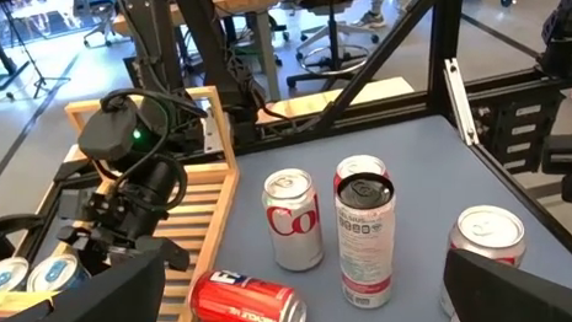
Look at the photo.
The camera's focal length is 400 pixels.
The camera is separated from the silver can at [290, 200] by 17.2 in.
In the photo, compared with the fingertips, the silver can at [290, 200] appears higher.
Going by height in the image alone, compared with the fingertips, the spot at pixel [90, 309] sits lower.
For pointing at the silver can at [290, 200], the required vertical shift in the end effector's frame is down.
